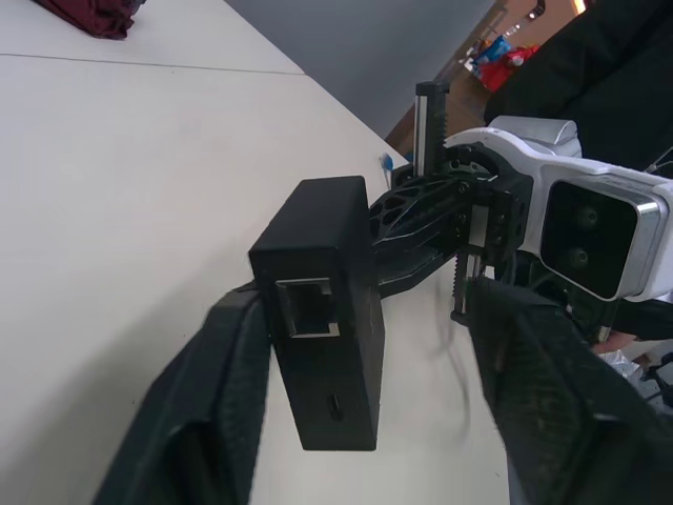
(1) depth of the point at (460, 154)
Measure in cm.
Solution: 18.1 cm
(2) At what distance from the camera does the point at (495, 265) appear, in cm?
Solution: 16.4 cm
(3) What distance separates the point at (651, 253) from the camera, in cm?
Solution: 13.3 cm
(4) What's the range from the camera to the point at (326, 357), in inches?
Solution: 3.8 in
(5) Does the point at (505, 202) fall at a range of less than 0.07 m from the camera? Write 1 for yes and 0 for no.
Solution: 0
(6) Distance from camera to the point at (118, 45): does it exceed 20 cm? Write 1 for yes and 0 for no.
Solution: 1
